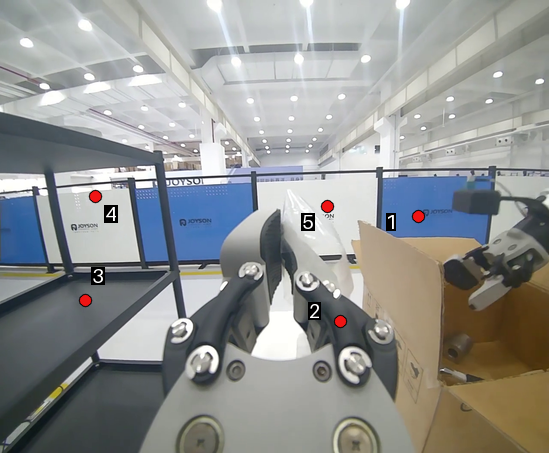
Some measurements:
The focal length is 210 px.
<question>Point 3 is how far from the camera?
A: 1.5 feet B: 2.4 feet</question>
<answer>A</answer>
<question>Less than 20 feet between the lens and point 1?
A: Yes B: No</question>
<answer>A</answer>
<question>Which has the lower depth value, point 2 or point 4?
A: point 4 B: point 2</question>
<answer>B</answer>
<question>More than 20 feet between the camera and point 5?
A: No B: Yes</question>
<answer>A</answer>
